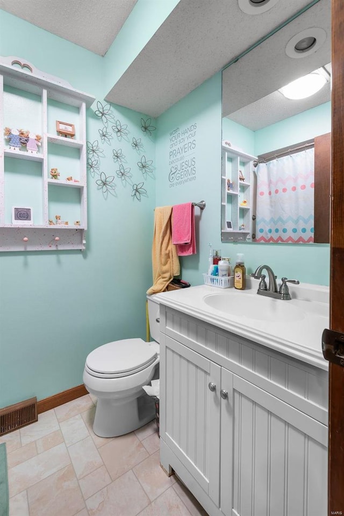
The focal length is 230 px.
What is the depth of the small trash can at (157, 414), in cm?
141.5
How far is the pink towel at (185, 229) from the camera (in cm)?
158.8
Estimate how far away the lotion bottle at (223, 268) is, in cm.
131.1
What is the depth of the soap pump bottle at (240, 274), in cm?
124.3
